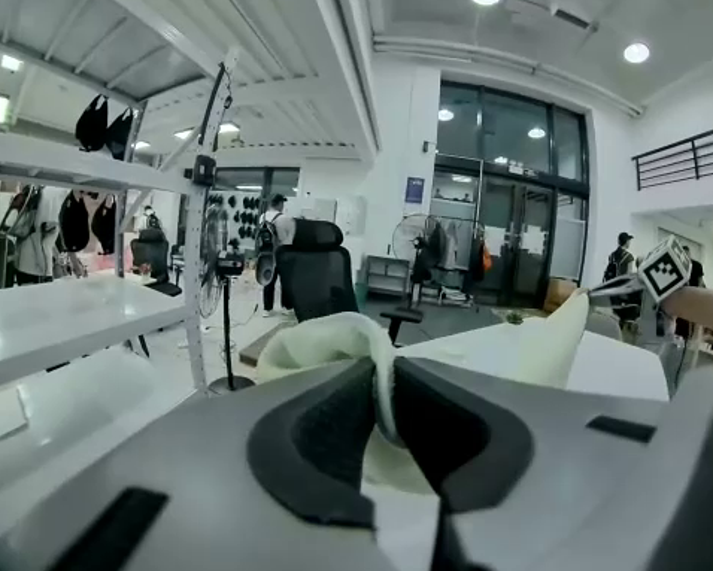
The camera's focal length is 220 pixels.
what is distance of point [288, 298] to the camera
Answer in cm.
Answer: 99.9 centimetres
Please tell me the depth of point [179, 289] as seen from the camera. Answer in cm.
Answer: 239.3 centimetres
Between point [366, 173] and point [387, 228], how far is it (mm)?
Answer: 1021 millimetres
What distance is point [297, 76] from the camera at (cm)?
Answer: 164.3 centimetres
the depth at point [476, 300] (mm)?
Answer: 3752 millimetres
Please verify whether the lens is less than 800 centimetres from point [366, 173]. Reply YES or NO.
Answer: YES
